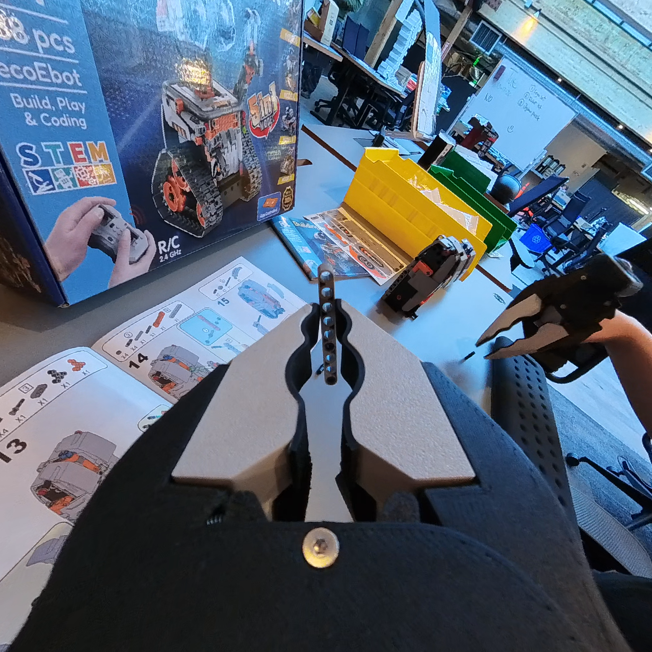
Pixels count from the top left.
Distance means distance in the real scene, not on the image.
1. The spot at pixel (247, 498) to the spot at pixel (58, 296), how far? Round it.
21 cm
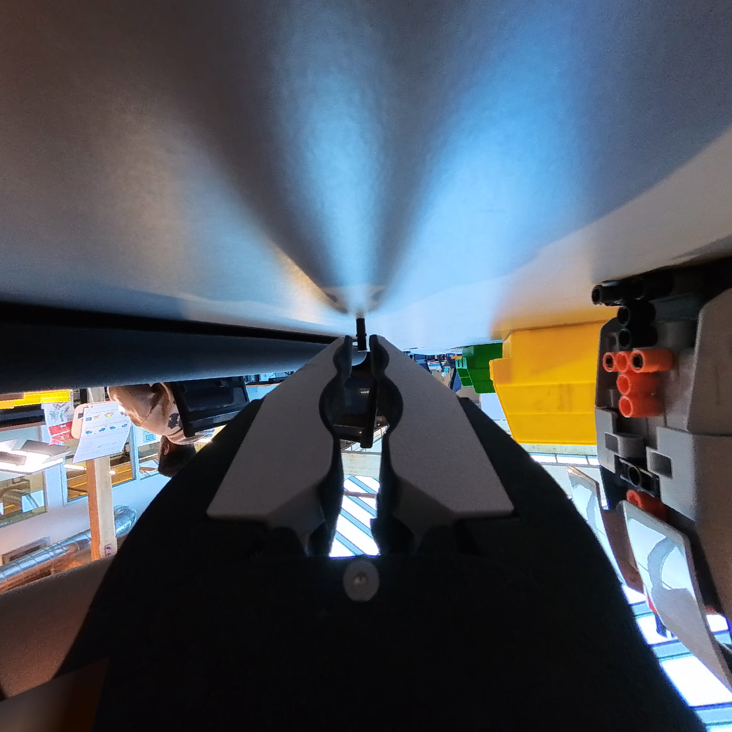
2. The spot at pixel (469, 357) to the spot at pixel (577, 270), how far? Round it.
57 cm
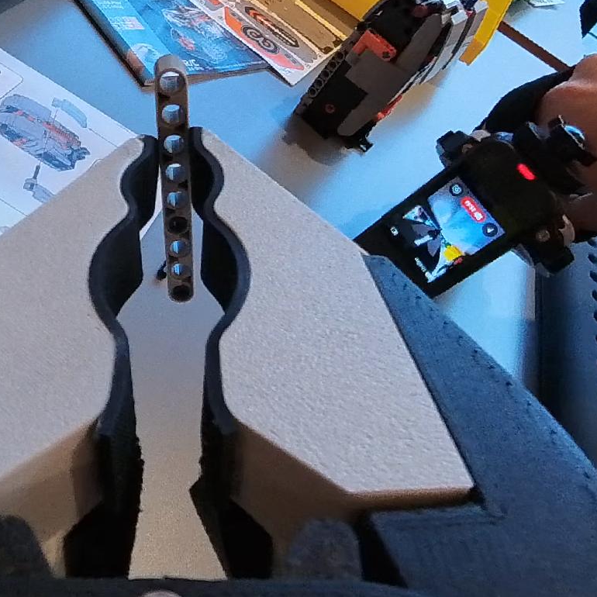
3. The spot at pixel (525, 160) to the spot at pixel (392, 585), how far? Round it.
25 cm
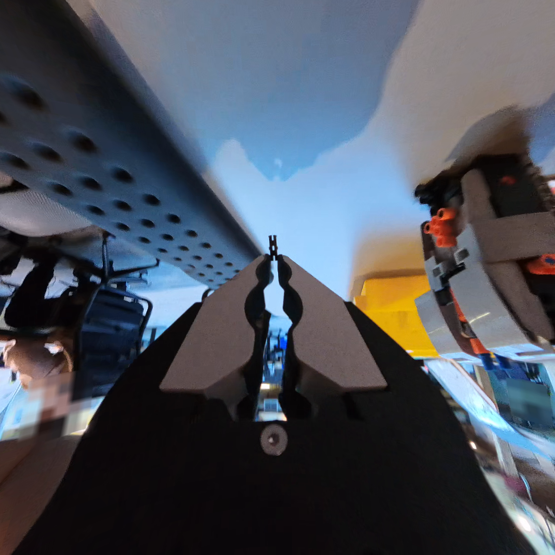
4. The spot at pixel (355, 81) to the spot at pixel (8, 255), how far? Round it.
200 cm
